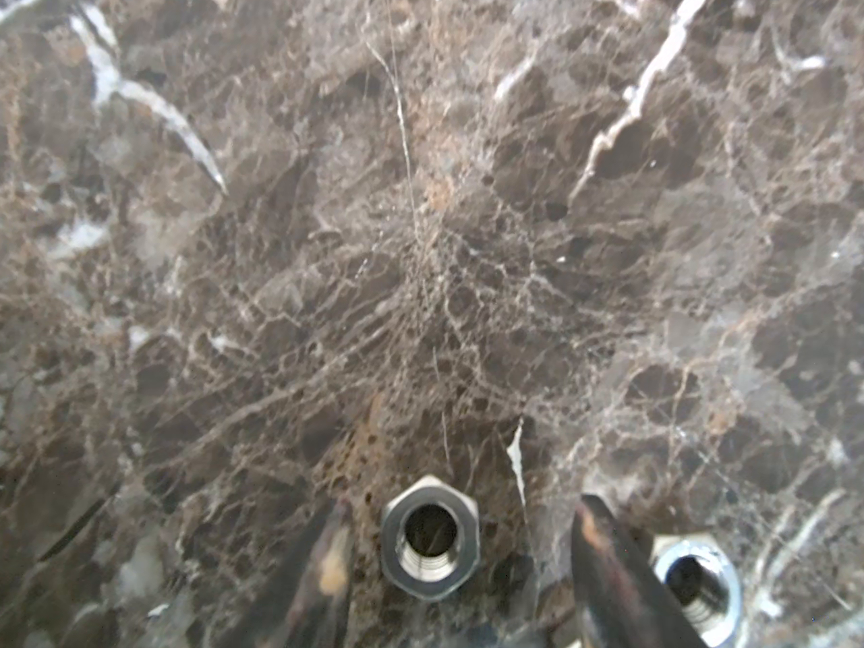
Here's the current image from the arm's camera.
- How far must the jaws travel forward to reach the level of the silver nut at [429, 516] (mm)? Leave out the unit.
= 9
